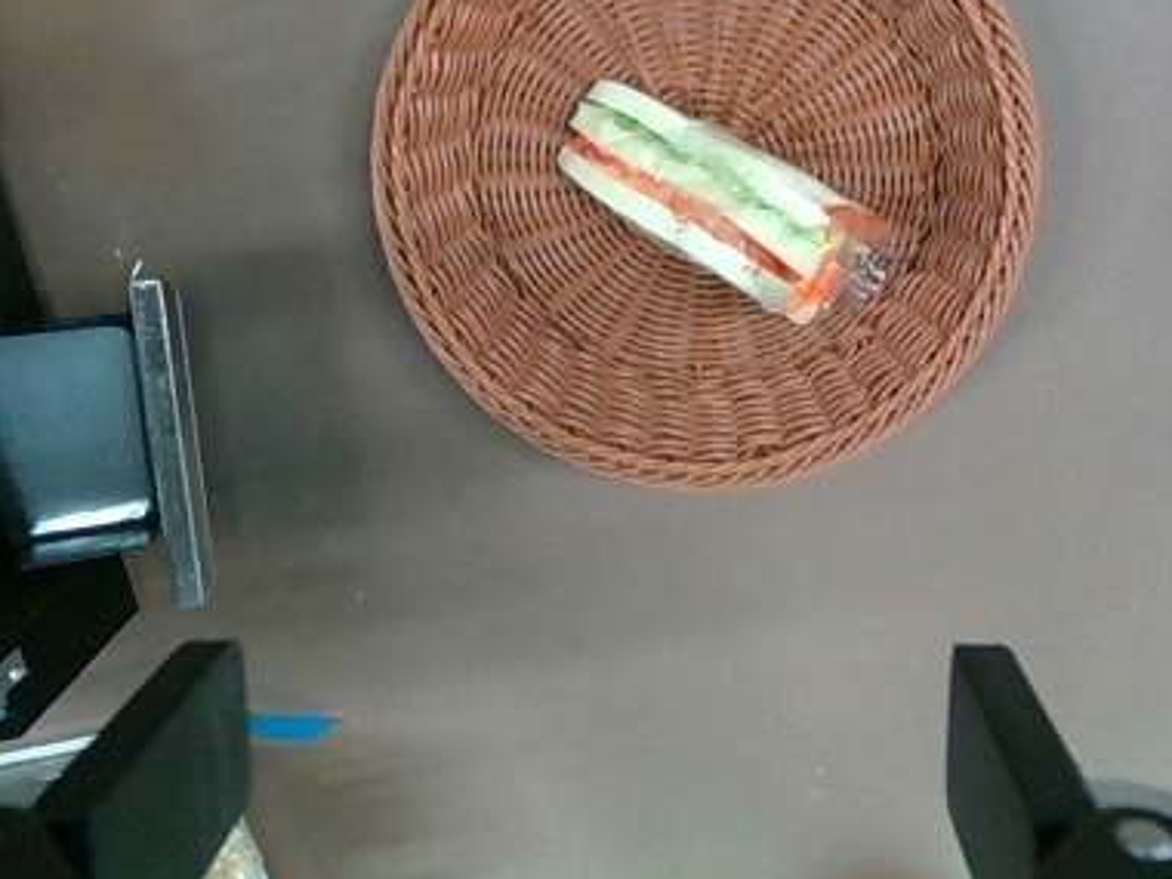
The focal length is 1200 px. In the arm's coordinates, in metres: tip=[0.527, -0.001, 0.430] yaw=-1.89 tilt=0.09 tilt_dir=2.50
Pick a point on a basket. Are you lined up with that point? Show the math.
Basket: at (513, 356)
Going straight down, the gripper lands at: (683, 204)
Gap right in the picture: about -0.083 m
Gap up in the picture: about -0.082 m
Picture right, in the arm's axes = (cos(yaw), sin(yaw)) = (cos(-1.89), sin(-1.89)) = (-0.314, -0.949)
Picture up, in the arm's axes = (-sin(yaw), cos(yaw)) = (0.949, -0.314)
Move = gap right * picture right + gap up * picture up = -0.083 * (-0.314, -0.949) + (-0.082) * (0.949, -0.314) = (-0.052, 0.105) m
New position = tip + move = (0.527, -0.001) + (-0.052, 0.105) = (0.475, 0.104) m
Length of the move = sqrt((-0.052)^2 + 0.105^2) = 0.117 m
Lined up (within 0.02 m)? 0.117 >= 0.02, so no
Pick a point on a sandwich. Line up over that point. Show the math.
Sandwich: at (720, 198)
Going straight down, the gripper lands at: (683, 204)
Gap right in the picture: about 0.015 m
Gap up in the picture: about 0.003 m
Picture right, in the arm's axes = (cos(yaw), sin(yaw)) = (cos(-1.89), sin(-1.89)) = (-0.314, -0.949)
Picture up, in the arm's axes = (-sin(yaw), cos(yaw)) = (0.949, -0.314)
Move = gap right * picture right + gap up * picture up = 0.015 * (-0.314, -0.949) + 0.003 * (0.949, -0.314) = (-0.002, -0.015) m
New position = tip + move = (0.527, -0.001) + (-0.002, -0.015) = (0.525, -0.016) m
Length of the move = sqrt((-0.002)^2 + (-0.015)^2) = 0.015 m
Lined up to begin with (within 0.02 m)? 0.015 < 0.02, so yes
